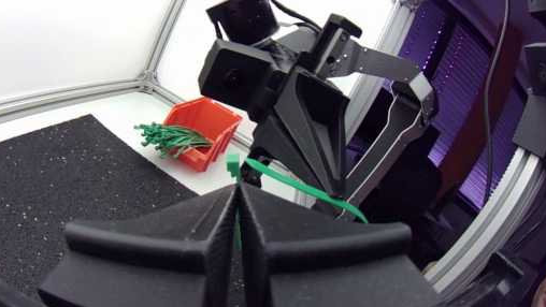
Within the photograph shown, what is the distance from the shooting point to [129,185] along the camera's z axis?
416 mm

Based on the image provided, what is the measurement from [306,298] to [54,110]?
70.7 centimetres

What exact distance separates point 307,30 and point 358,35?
9.0cm

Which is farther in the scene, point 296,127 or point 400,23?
point 400,23

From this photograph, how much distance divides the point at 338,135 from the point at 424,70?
276.6cm

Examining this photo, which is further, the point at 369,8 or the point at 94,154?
the point at 369,8

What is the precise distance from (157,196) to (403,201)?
132.8cm

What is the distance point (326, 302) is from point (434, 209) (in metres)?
1.98

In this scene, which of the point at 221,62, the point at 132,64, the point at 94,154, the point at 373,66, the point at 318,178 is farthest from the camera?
the point at 132,64

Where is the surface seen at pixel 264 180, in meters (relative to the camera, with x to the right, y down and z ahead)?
(-0.024, 0.085, 0.749)

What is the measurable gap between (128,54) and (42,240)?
0.69 metres

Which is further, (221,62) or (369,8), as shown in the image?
(369,8)

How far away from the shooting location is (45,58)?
1.202 feet

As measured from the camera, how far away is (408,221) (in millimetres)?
1313

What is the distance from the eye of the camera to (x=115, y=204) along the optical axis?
35.8 centimetres

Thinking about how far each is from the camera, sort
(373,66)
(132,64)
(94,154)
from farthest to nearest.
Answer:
(132,64) > (94,154) > (373,66)

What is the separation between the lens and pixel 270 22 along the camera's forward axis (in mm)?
212

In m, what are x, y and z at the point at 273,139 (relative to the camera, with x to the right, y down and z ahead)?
(0.000, -0.010, 0.162)

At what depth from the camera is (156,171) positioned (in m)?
0.50

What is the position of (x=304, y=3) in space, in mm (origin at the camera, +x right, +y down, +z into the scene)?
(120, -482, 685)

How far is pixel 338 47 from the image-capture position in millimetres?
155

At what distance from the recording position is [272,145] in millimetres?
162

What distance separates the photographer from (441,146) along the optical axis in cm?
230.5
